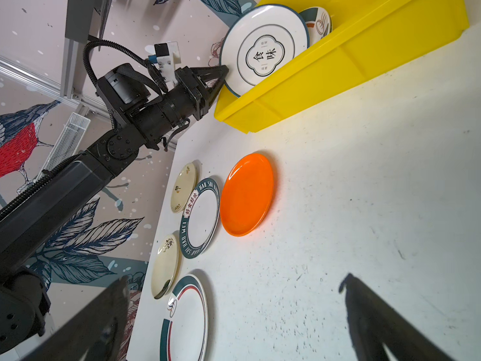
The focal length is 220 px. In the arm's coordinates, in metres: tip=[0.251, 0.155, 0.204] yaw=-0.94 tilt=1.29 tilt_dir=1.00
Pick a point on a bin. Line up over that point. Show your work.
Bin: at (398, 15)
Spot straight below the gripper: (411, 317)
Gap right in the picture ≈ 0.112 m (as if seen from straight overhead; perspective puts the point's pixel left of the landing spot)
Gap up in the picture ≈ 0.224 m
Picture right, in the arm's axes = (cos(yaw), sin(yaw)) = (cos(-0.94), sin(-0.94)) = (0.590, -0.808)
Picture up, in the arm's axes = (-sin(yaw), cos(yaw)) = (0.808, 0.590)
Move = gap right × picture right + gap up × picture up = 0.112 × (0.590, -0.808) + 0.224 × (0.808, 0.590) = (0.247, 0.042) m
New position = tip + move = (0.251, 0.155) + (0.247, 0.042) = (0.498, 0.197) m
Length of the move = √(0.247² + 0.042²) = 0.251 m
Already lined up (within 0.02 m)? 0.251 ≥ 0.02, so no
